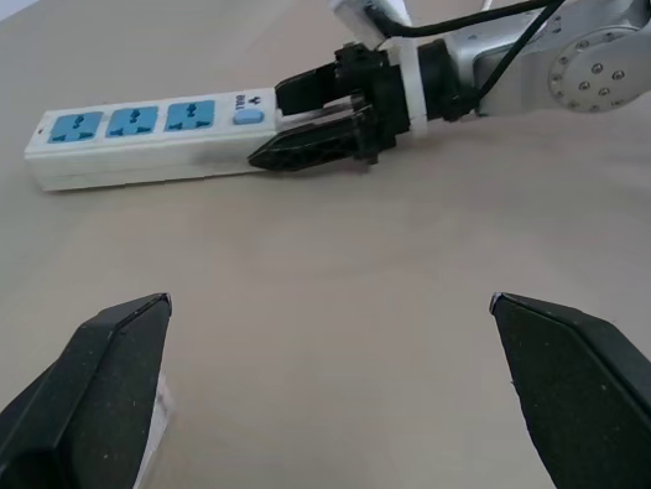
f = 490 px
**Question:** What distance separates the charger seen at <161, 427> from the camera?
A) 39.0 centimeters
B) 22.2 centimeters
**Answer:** B)

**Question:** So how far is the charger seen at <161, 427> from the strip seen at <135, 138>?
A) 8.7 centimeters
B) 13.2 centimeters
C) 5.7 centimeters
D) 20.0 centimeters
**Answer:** D)

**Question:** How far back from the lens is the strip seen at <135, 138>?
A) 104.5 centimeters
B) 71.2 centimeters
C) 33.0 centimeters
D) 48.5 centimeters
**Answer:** C)

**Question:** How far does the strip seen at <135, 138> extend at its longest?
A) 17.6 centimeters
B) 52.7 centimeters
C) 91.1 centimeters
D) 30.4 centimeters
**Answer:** A)

